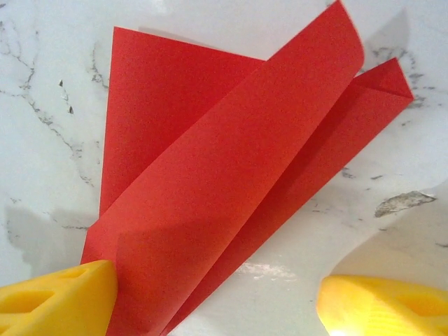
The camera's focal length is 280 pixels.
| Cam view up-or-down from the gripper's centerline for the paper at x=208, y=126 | up |
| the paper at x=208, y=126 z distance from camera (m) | 0.08 |
